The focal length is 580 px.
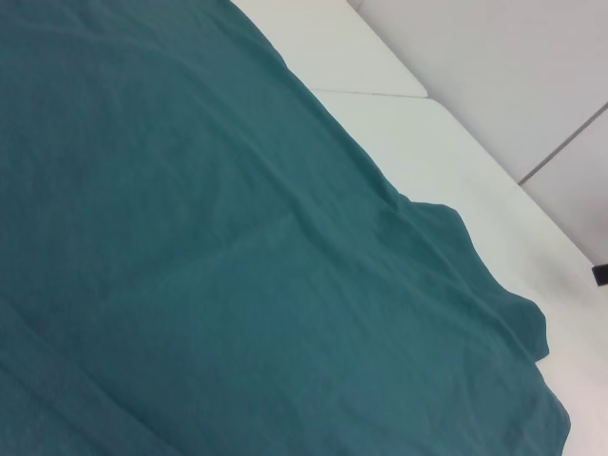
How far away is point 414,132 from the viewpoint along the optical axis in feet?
2.341

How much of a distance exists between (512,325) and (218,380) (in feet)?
1.017

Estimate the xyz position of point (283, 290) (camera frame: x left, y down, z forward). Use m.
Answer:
(0.009, 0.038, 0.377)

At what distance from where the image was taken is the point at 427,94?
839 mm

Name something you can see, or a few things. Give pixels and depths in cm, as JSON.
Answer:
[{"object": "shirt", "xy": [190, 237], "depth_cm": 36.0}]

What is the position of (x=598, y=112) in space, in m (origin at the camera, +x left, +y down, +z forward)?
(-0.376, -0.149, 0.731)

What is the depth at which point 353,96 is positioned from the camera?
678 mm

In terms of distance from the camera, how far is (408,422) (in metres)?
0.362

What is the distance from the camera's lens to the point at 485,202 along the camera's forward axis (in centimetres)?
69.4

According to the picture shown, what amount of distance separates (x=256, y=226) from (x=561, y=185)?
21.08 inches

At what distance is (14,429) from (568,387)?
1.479 ft

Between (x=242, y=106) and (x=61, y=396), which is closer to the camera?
(x=61, y=396)

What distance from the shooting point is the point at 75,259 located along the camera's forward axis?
0.300 metres

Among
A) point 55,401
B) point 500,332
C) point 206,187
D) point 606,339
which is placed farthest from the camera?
point 606,339

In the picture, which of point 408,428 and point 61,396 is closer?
point 61,396

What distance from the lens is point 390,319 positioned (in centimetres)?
42.2

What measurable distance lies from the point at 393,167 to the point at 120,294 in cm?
37.7

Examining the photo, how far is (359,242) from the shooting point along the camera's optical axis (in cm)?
46.5
